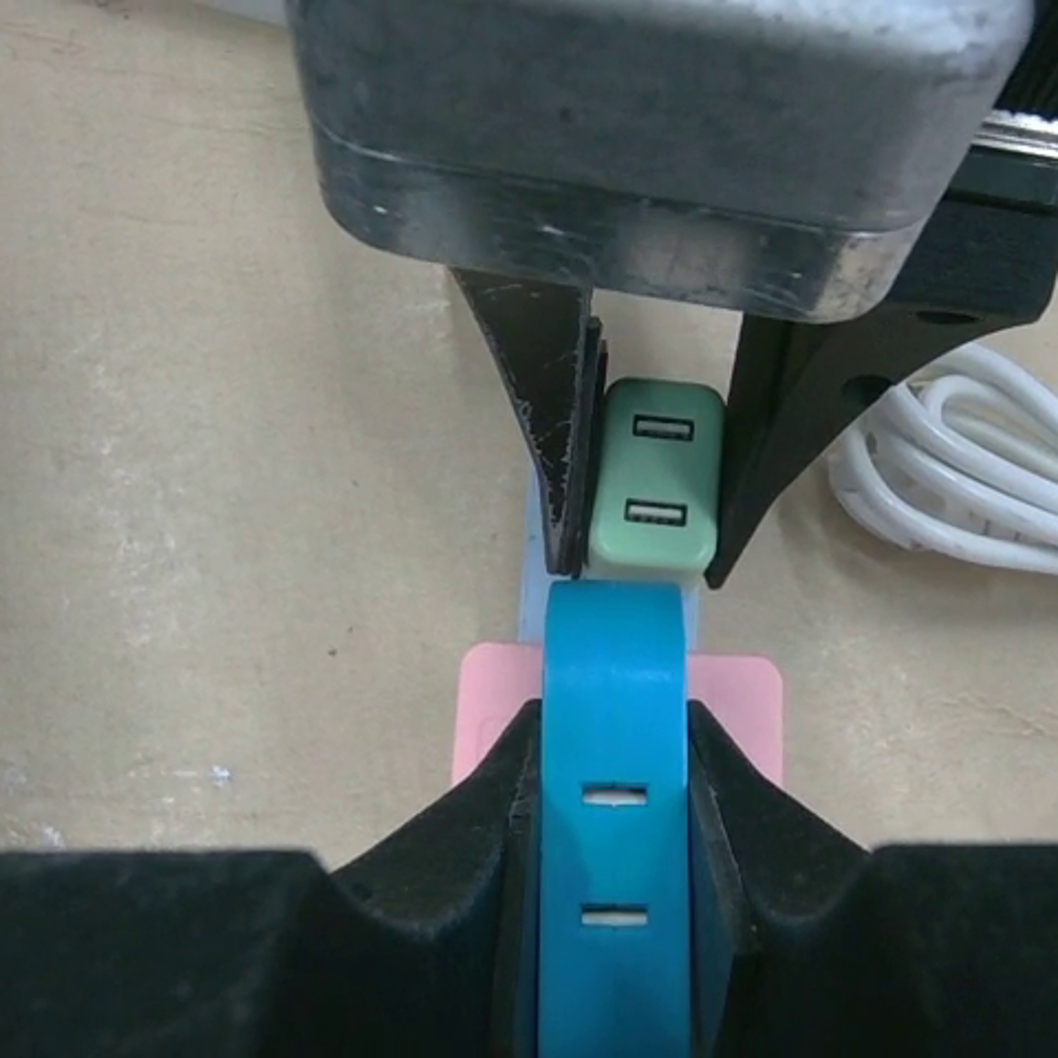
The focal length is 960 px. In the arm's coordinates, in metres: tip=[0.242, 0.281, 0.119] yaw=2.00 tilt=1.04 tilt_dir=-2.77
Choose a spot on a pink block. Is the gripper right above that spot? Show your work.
Pink block: at (499, 677)
Going straight down, the gripper lands at: (618, 711)
Gap right in the image: about -0.020 m
Gap up in the image: about 0.007 m
Image right, in the arm's axes = (cos(yaw), sin(yaw)) = (cos(2.00), sin(2.00)) = (-0.416, 0.909)
Image up, in the arm's axes = (-sin(yaw), cos(yaw)) = (-0.909, -0.416)
Move = gap right * image right + gap up * image up = -0.020 * (-0.416, 0.909) + 0.007 * (-0.909, -0.416) = (0.002, -0.021) m
Goal = tip + move = (0.242, 0.281) + (0.002, -0.021) = (0.244, 0.260) m
Distance to move = sqrt(0.002^2 + (-0.021)^2) = 0.021 m
Lined up (within 0.02 m)? 0.021 >= 0.02, so no
